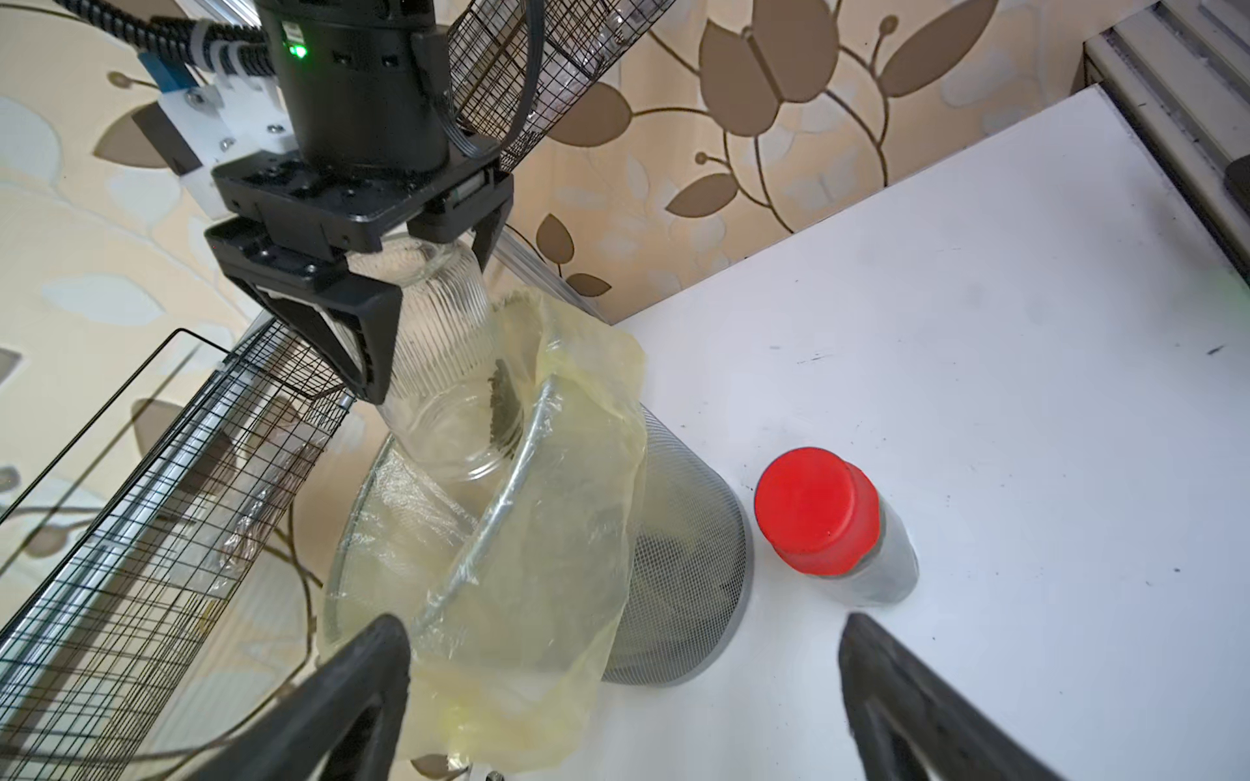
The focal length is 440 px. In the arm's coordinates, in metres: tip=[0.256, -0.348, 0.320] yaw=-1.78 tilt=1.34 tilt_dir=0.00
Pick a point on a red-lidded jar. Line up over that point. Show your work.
Red-lidded jar: pixel (821, 513)
Where the gripper would land: (967, 774)
Offset right in the image: about 0.004 m
Offset up in the image: about 0.101 m
Image right, in the arm's axes = (cos(yaw), sin(yaw)) = (cos(-1.78), sin(-1.78)) = (-0.208, -0.978)
Image up, in the arm's axes = (-sin(yaw), cos(yaw)) = (0.978, -0.208)
Move = offset right * image right + offset up * image up = 0.004 * (-0.208, -0.978) + 0.101 * (0.978, -0.208) = (0.098, -0.025) m
Goal = tip + move = (0.256, -0.348) + (0.098, -0.025) = (0.354, -0.373) m
Distance to move = sqrt(0.098^2 + (-0.025)^2) = 0.101 m
Lined up before the move (within 0.02 m)? 0.101 >= 0.02, so no
